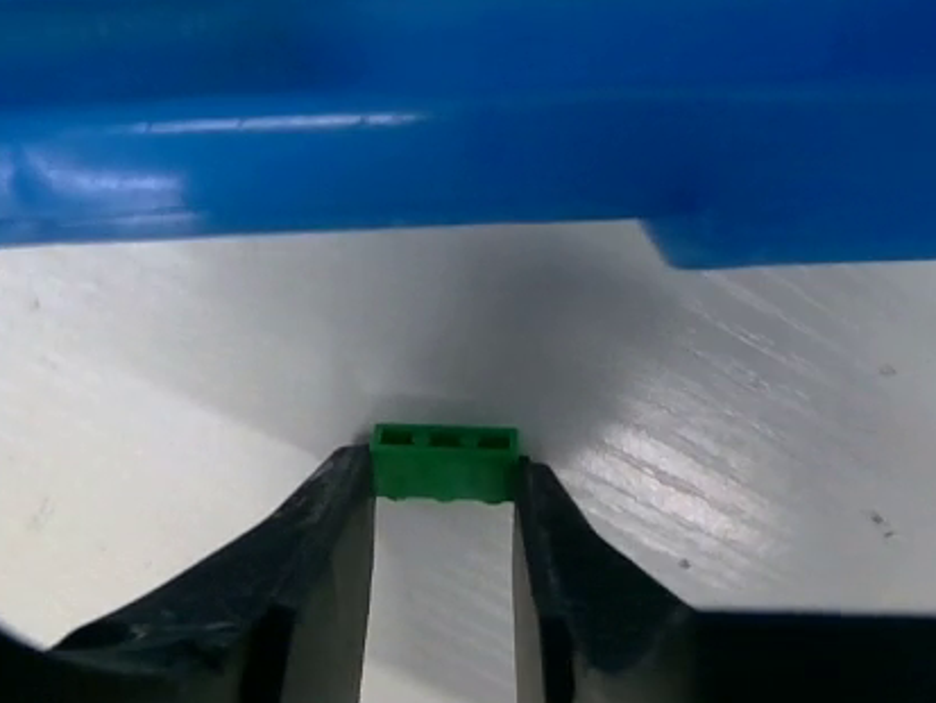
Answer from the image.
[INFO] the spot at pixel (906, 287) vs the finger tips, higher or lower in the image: higher
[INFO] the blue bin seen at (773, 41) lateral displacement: 3 centimeters to the right
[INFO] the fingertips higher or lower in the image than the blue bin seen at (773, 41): lower
